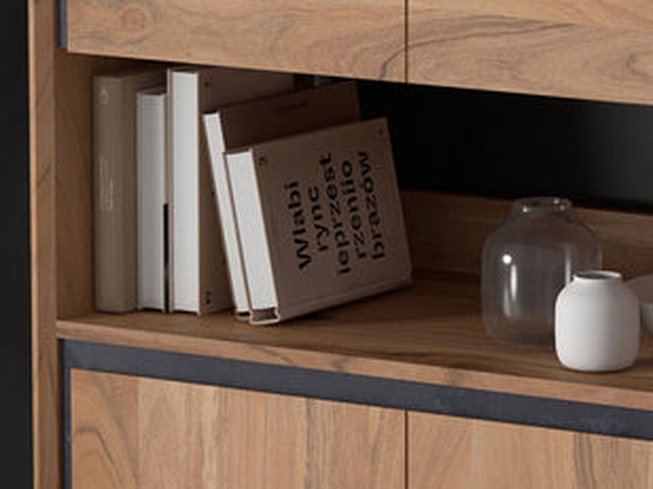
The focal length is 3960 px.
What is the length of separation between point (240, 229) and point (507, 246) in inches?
13.0

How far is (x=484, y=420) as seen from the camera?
4294 millimetres

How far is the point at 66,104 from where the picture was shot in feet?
15.2

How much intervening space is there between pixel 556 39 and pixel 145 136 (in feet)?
2.45

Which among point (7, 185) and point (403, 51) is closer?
point (403, 51)

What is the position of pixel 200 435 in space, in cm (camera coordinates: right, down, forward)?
(-15, 22, 457)

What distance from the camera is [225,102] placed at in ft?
15.3

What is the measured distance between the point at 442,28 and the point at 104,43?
504 mm

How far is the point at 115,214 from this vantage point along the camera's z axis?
4.70 m

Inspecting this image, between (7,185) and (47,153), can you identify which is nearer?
(47,153)

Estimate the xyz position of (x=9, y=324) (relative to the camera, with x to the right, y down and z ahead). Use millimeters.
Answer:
(-461, 117, 5777)

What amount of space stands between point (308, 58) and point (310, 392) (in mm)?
394

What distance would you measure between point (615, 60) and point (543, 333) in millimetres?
501

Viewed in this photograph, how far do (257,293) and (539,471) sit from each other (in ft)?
1.66

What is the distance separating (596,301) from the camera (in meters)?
4.21

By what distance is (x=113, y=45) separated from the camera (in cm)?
453

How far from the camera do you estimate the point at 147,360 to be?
15.1 ft

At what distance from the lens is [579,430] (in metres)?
4.21

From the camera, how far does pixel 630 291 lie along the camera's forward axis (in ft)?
14.1

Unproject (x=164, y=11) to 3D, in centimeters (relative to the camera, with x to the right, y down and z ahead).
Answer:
(-18, -26, 446)

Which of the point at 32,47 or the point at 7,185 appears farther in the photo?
the point at 7,185
